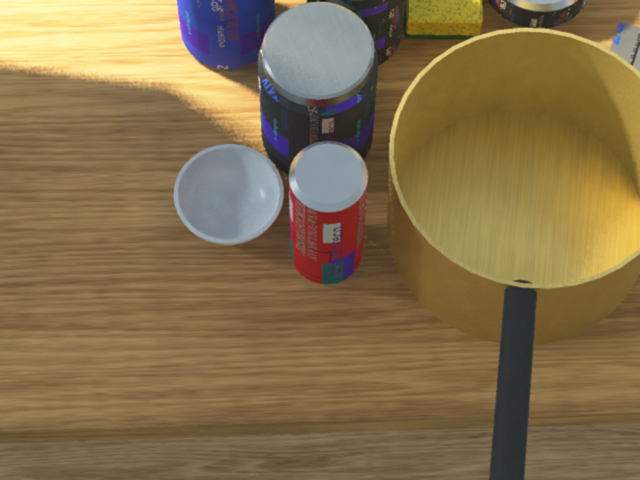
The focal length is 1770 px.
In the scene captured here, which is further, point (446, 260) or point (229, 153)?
point (229, 153)

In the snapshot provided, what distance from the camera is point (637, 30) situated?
4.553 feet

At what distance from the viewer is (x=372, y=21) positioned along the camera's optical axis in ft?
4.271

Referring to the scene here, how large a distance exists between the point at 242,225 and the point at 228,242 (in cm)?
3.4

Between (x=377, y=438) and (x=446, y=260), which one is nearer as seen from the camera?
(x=446, y=260)

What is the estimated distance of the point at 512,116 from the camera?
1352 millimetres

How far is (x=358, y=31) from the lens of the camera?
123.6cm

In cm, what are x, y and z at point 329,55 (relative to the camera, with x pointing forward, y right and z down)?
(122.8, 0.7, -12.8)

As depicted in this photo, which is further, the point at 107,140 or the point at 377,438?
the point at 377,438

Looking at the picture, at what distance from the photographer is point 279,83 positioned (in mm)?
1220

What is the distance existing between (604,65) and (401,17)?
0.165 m

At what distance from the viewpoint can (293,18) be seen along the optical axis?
124.0cm

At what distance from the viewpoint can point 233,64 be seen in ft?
4.461

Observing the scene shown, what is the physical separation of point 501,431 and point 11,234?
0.415 m

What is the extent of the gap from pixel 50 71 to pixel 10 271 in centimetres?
16.9

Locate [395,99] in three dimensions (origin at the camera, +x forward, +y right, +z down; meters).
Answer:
(1.362, 0.058, -0.108)

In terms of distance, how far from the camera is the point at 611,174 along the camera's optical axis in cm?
133.3
